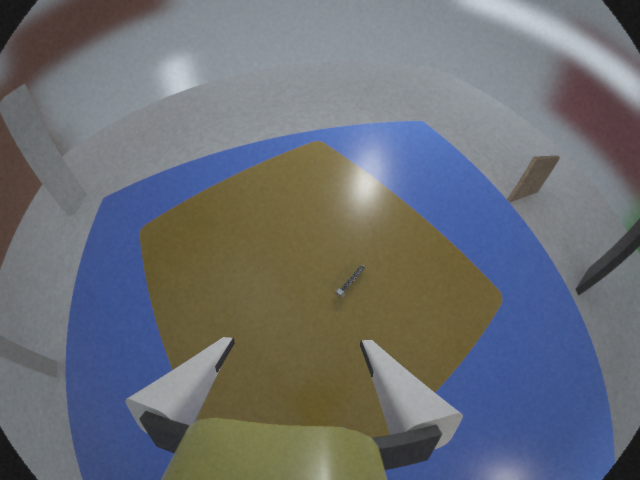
The difference in camera distance, the spot at [173, 164] minus the bolt located at [349, 282], is 1.30 metres.
Measured from the camera, the spot at [446, 205] sits behind the spot at [494, 279] by 0.08 metres.
Seen from the camera, the spot at [269, 205] lies at a depth of 0.32 metres.
Along the camera's viewing axis, the spot at [223, 231] is 0.29 metres out.
The camera is separated from the spot at [512, 150] by 1.74 metres.
distance from the bolt located at [349, 282] to the spot at [173, 164] is roughly 1.90 metres
The camera sees the spot at [429, 295] at a depth of 0.23 metres.
